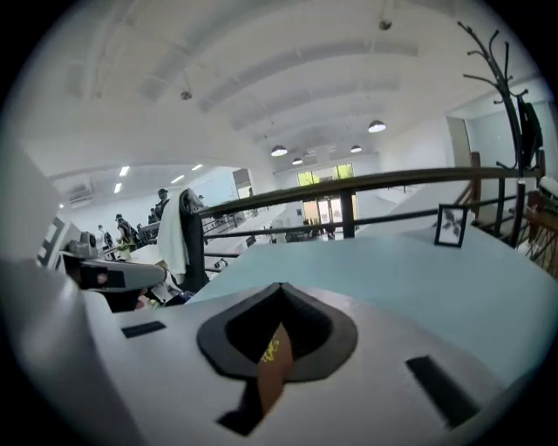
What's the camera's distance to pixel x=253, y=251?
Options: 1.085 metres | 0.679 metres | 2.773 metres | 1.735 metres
0.679 metres
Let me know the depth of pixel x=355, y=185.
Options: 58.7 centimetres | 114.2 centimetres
58.7 centimetres
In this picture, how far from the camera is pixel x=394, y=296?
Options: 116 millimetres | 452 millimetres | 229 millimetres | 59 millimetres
229 millimetres
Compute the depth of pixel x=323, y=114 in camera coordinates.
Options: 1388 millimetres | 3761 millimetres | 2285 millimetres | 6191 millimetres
3761 millimetres
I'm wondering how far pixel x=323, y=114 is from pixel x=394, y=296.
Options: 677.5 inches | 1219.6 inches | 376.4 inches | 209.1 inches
209.1 inches
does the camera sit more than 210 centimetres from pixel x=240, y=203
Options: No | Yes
No
